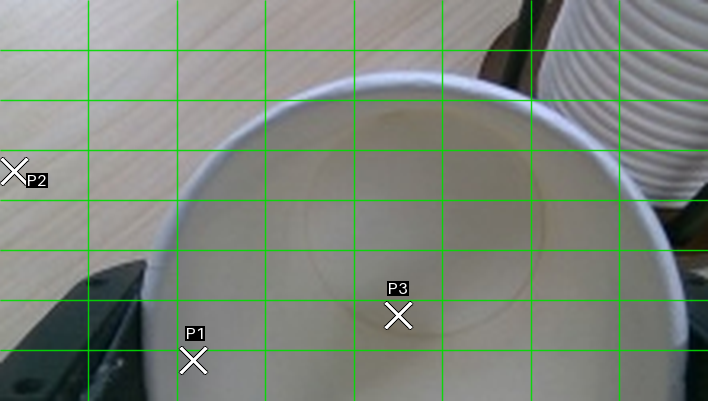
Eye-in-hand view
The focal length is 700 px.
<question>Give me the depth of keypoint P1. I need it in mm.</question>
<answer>roughly 91 mm</answer>
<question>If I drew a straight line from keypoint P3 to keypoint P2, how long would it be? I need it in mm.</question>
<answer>roughly 149 mm</answer>
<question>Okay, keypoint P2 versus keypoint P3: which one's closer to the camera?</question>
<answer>keypoint P3</answer>
